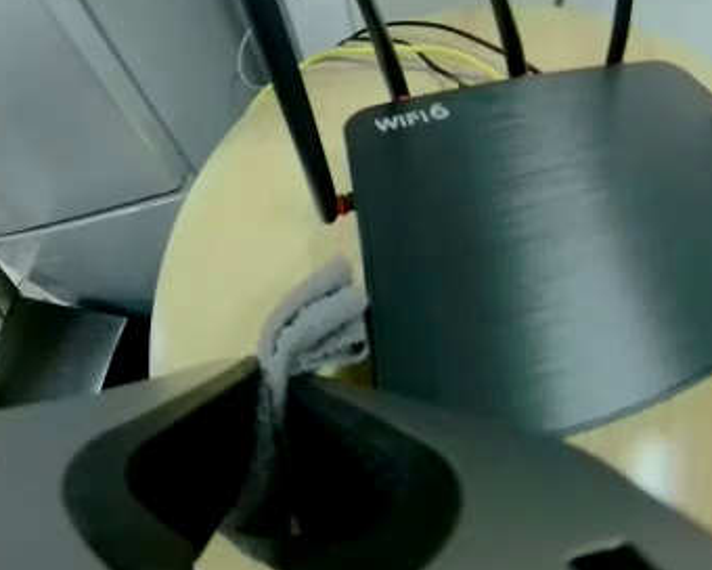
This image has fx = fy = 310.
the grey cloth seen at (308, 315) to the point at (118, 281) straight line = 50 cm
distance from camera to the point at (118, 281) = 44 cm
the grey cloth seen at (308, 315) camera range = 11 cm
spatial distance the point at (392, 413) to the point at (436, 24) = 35 cm
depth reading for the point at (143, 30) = 21 cm
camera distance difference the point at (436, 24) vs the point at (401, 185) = 12 cm
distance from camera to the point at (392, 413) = 9 cm
